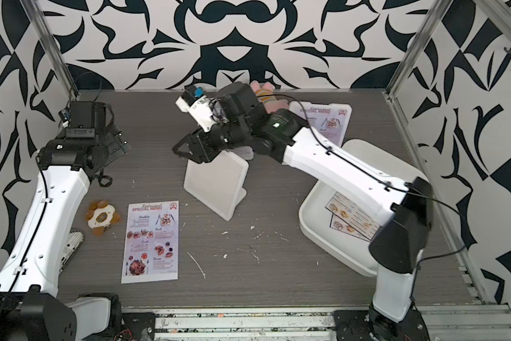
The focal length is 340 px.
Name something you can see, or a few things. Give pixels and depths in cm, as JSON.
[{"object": "pink special menu sheet", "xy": [150, 253], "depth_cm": 86.8}, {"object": "brown white plush toy", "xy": [101, 214], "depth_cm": 89.8}]
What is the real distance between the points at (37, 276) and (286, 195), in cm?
70.2
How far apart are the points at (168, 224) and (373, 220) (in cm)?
56.8
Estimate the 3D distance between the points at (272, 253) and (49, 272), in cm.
58.3
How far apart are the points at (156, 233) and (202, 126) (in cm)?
39.1
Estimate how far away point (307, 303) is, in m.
0.792
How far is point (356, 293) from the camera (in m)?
0.814
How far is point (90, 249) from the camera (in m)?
0.880
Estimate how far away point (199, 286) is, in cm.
81.9
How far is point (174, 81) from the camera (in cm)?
123.5
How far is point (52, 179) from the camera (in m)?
0.495
